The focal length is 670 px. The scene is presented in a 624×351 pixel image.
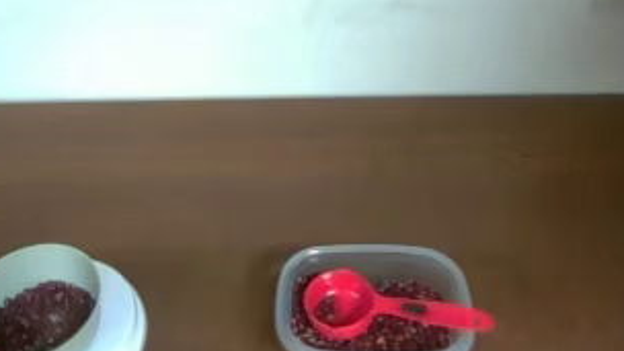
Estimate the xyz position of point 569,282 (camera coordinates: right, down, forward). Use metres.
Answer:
(0.252, 0.104, 0.679)

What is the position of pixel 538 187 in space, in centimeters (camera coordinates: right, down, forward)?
(25.4, 1.3, 77.1)

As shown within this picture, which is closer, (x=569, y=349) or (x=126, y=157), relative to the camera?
(x=569, y=349)

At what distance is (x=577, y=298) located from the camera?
665 millimetres

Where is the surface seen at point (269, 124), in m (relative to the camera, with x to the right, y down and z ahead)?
(-0.055, -0.066, 0.850)

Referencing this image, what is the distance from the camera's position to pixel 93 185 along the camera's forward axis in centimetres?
77.3

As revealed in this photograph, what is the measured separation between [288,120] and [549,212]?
328 millimetres

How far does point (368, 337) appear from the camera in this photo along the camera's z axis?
566 millimetres

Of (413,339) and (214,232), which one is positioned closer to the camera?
(413,339)

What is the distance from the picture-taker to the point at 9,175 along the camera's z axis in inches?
30.89

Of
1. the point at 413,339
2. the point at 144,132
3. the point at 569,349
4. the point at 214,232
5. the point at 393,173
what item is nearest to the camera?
the point at 413,339

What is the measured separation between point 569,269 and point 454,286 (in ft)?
0.555

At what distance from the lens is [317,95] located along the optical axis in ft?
2.921

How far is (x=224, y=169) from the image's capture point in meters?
0.790

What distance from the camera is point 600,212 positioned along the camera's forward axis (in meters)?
0.743

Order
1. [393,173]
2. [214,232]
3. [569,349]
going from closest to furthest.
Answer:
[569,349]
[214,232]
[393,173]

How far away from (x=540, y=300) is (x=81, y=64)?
0.615 m

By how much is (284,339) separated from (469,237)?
26.1 cm

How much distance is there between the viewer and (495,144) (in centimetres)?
82.3

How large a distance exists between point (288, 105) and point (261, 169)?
12.5 cm

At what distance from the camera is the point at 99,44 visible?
82.8 centimetres

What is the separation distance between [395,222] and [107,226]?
31.5 cm

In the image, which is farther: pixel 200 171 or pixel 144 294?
pixel 200 171
